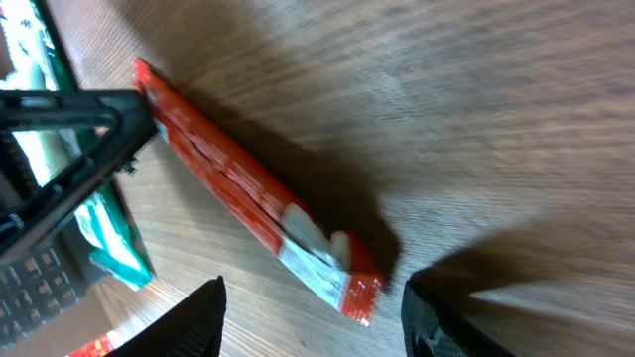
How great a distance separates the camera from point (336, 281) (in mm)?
94

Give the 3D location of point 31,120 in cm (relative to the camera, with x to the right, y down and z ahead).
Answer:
(-10.8, -2.2, 12.1)

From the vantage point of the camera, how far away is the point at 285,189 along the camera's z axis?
0.109 metres

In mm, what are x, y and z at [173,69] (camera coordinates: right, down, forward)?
(-61, -47, 139)

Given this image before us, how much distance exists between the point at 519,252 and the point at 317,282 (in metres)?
0.056

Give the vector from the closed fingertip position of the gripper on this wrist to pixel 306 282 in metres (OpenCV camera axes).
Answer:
(-0.002, -0.001, 0.009)

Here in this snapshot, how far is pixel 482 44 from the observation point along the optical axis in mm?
60

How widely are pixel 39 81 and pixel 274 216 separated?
0.252 metres

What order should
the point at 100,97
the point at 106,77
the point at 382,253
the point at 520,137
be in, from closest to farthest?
1. the point at 520,137
2. the point at 382,253
3. the point at 100,97
4. the point at 106,77

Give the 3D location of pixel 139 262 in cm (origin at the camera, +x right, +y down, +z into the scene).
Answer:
(-15.7, 7.6, 28.6)

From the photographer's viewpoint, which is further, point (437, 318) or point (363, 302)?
point (363, 302)

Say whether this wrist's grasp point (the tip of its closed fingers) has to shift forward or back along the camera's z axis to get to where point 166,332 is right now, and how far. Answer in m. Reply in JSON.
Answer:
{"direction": "back", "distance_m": 0.032}

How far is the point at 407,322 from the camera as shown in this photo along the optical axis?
9.0cm

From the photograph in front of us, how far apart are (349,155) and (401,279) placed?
4.0 centimetres

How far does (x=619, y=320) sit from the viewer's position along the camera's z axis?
0.203 ft

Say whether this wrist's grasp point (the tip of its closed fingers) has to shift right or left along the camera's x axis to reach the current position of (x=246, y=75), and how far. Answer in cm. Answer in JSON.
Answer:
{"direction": "left", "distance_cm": 2.3}

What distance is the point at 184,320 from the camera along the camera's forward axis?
67 millimetres

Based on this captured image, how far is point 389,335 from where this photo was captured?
108 mm

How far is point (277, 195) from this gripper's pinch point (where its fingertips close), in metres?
0.033

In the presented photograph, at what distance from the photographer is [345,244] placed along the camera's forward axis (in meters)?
0.094

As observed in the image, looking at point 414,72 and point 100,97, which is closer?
point 414,72

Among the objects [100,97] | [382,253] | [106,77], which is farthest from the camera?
[106,77]

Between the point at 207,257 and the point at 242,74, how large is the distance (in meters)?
0.122

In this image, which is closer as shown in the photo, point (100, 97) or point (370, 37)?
point (370, 37)

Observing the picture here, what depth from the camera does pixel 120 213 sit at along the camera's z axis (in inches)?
10.93

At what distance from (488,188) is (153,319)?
0.424m

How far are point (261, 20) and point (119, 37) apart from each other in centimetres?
11.0
